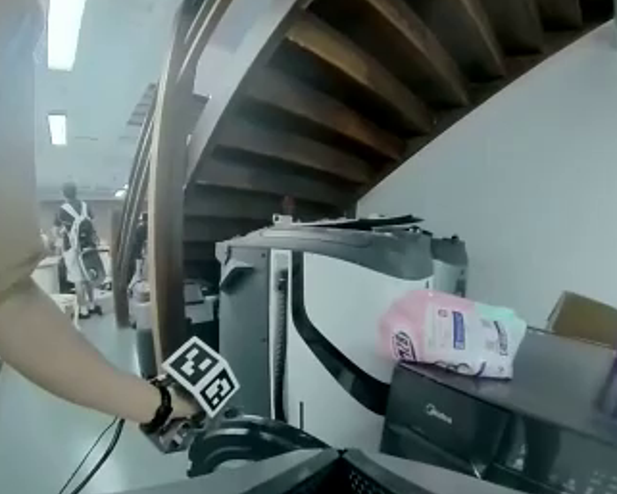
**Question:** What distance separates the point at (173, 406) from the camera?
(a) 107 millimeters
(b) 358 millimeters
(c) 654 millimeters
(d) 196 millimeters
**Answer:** b

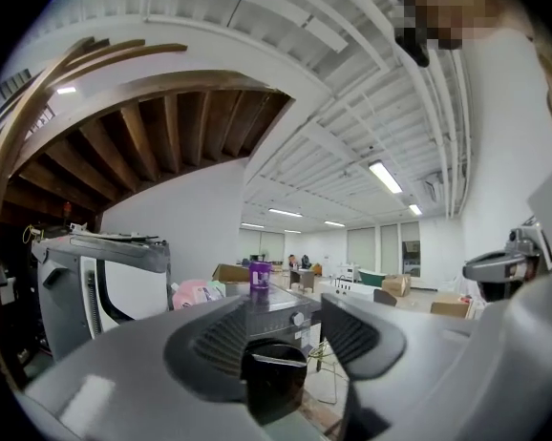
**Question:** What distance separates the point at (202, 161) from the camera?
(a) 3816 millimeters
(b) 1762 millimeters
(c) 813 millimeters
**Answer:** b

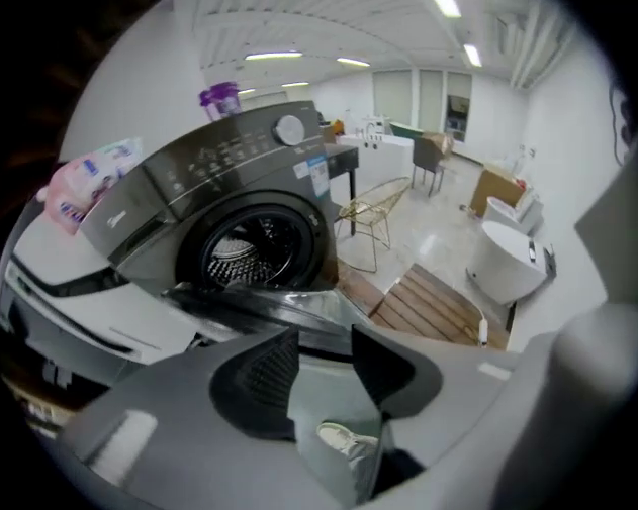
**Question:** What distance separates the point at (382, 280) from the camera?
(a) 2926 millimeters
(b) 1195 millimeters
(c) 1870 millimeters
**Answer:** b

